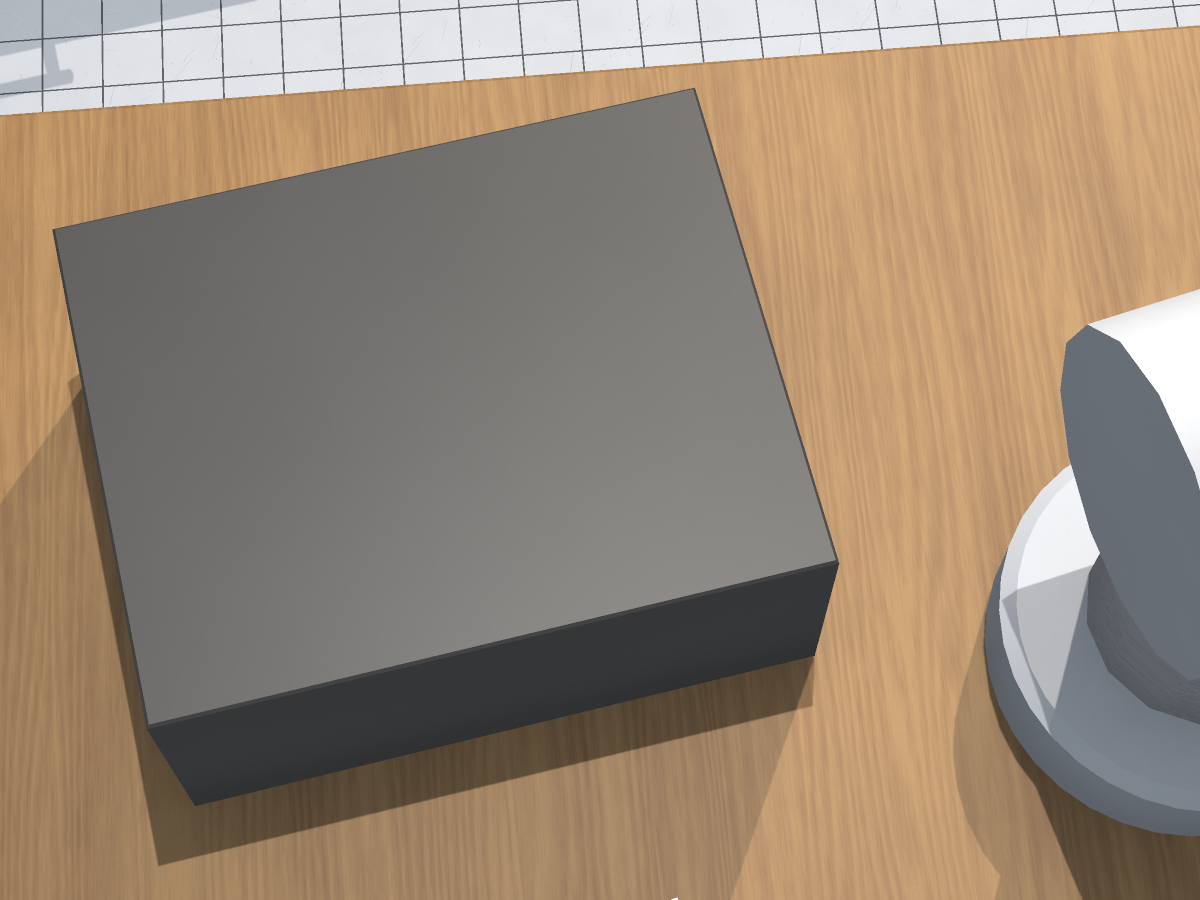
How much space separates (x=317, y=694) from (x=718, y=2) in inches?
51.47

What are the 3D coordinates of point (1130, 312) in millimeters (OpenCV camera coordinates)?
(116, -30, 547)

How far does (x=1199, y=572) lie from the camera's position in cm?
52.5

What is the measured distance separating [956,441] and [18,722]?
0.906 feet

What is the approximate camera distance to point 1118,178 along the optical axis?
752 millimetres

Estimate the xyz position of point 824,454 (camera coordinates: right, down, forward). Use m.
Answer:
(0.065, 0.001, 0.719)

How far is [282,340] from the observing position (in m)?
0.645

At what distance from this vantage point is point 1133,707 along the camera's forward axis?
2.147 ft

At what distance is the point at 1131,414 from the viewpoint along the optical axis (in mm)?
536

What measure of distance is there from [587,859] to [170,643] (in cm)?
13.4

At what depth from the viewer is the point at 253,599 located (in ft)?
2.030

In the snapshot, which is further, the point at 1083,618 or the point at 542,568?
the point at 1083,618

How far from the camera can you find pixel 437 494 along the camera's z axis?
2.064 feet

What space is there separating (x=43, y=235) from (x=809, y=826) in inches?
11.26

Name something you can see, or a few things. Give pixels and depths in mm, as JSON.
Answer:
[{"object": "box", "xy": [442, 446], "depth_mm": 634}]

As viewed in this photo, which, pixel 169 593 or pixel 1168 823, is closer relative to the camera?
pixel 169 593

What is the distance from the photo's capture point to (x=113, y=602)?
0.702 metres

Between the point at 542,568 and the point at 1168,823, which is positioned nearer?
the point at 542,568
